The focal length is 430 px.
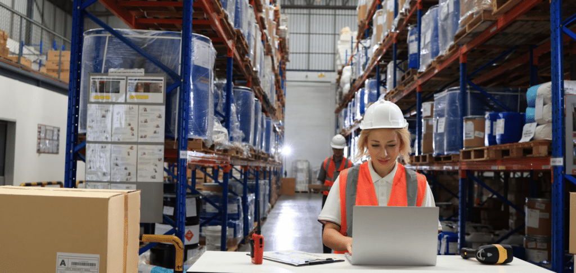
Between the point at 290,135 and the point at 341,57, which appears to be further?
the point at 290,135

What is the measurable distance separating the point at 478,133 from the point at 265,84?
536 cm

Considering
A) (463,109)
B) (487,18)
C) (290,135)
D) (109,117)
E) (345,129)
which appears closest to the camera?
(109,117)

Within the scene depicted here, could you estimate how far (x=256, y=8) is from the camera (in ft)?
28.2

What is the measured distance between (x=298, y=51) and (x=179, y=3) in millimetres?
21053

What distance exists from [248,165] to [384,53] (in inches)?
160

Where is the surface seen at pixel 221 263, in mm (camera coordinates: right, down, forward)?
(-308, 584, 1984)

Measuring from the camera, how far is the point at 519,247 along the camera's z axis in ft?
16.3

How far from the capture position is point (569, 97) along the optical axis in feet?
11.5

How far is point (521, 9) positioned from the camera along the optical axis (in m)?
4.10

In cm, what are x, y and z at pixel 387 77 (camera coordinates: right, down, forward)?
(220, -131, 955)

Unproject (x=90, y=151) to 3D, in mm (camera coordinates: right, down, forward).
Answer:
(-1638, 126, 3574)

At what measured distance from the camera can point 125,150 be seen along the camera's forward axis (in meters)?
3.55

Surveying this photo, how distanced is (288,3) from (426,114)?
19.6m

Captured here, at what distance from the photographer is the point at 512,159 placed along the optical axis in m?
4.32

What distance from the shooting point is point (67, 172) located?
3.67 m

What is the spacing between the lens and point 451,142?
5.64 metres

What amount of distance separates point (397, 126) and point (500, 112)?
2565mm

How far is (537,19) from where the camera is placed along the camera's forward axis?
4.30 metres

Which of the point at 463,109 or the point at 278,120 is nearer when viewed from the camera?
the point at 463,109

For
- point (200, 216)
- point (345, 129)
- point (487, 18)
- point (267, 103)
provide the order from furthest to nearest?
point (345, 129) > point (267, 103) > point (200, 216) > point (487, 18)

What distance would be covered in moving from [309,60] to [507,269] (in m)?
23.5
